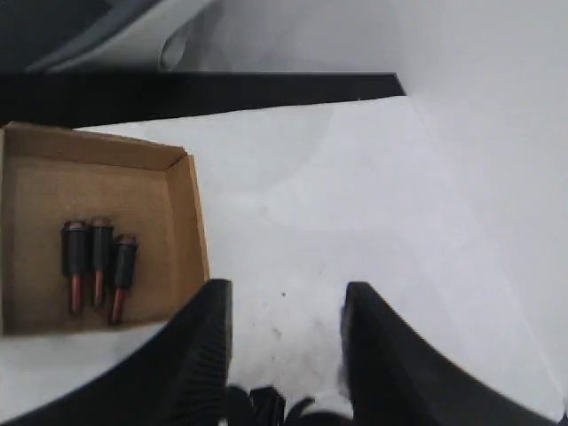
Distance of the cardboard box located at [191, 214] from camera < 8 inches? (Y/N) N
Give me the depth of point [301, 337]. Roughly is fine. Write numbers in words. eighteen inches
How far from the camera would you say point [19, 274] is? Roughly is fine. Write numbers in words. thirteen inches
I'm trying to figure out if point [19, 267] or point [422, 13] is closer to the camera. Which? point [19, 267]
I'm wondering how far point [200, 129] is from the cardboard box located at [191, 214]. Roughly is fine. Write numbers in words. five inches
